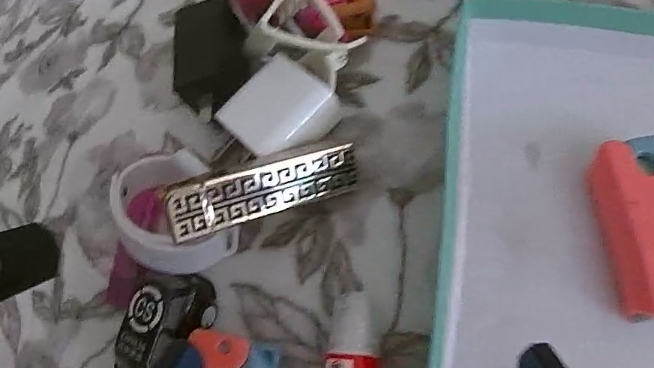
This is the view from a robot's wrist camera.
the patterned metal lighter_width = 21 millimetres
